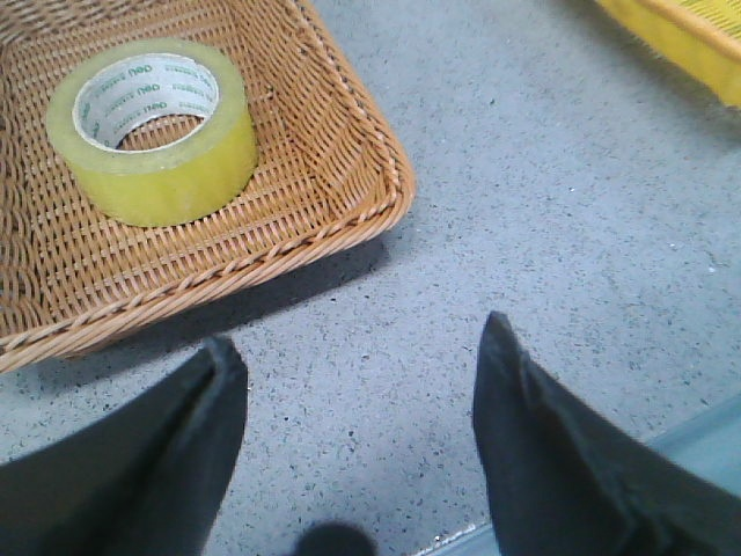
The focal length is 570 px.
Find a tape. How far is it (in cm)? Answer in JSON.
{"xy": [140, 81], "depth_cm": 35.9}
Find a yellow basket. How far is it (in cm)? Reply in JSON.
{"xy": [696, 34], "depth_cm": 34.8}
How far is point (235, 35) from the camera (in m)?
0.440
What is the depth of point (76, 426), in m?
0.293
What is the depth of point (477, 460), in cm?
28.2
